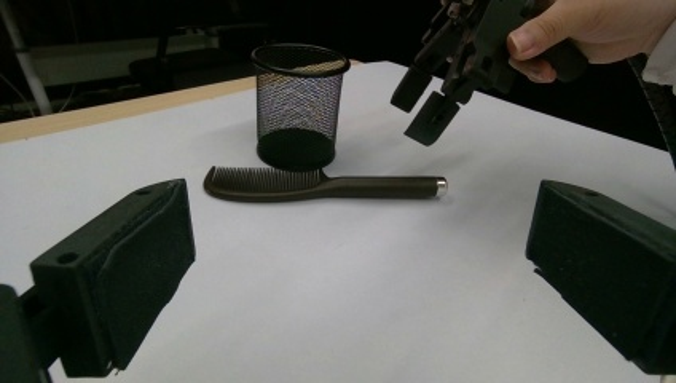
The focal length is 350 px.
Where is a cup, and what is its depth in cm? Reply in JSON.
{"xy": [306, 141], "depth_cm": 32.7}
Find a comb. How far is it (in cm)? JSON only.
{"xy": [233, 184], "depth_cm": 30.9}
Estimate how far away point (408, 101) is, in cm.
33.5
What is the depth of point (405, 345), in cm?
20.6
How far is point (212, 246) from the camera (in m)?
0.25
